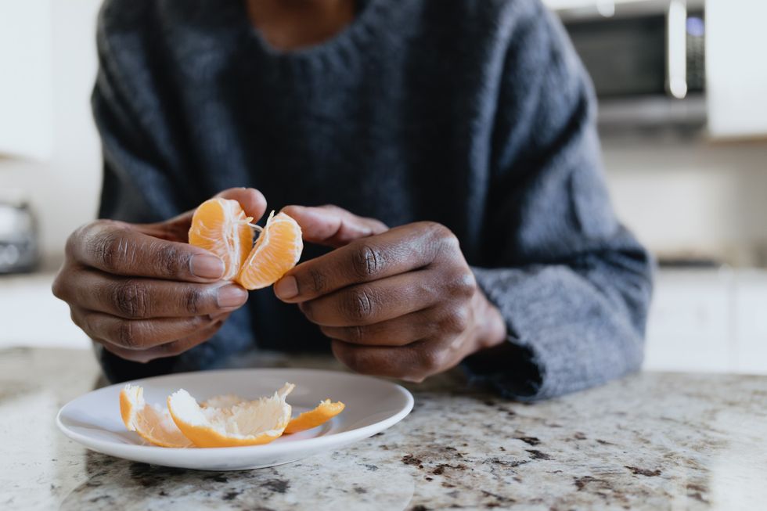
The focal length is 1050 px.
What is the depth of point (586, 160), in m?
0.795
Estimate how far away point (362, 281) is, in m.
0.568
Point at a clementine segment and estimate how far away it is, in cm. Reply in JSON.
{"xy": [223, 232], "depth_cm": 57.3}
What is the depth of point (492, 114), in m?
0.828
